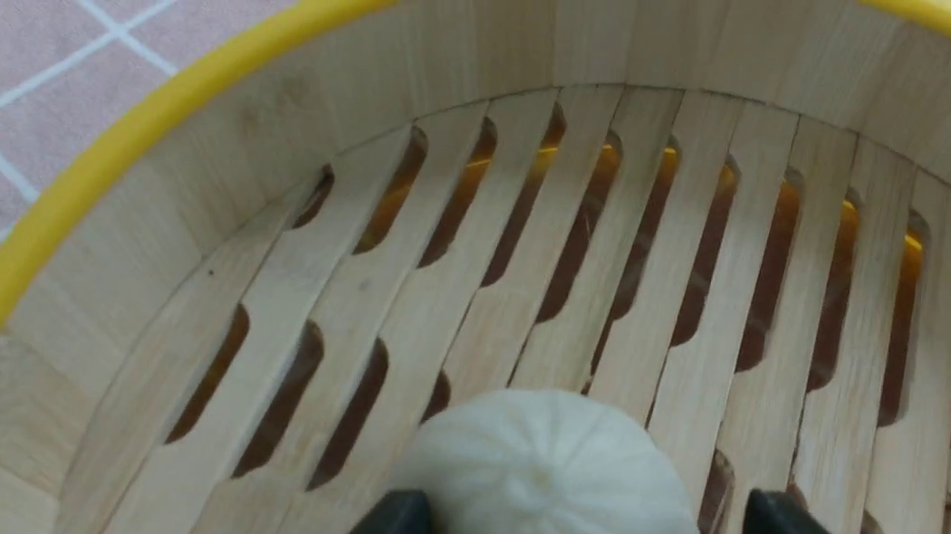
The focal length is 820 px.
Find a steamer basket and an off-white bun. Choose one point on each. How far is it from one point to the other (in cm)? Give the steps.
Steamer basket: at (79, 208), depth: about 12.8 cm
Off-white bun: at (550, 489), depth: about 11.1 cm
Gap across the image: about 8.4 cm
Depth gap = 12.8 - 11.1 = 1.7 cm
Total distance = sqrt(gap across the image^2 + depth gap^2) = sqrt(8.4^2 + 1.7^2) = 8.6 cm
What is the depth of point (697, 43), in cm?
17.9
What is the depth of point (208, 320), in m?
0.151
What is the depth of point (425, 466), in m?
0.120
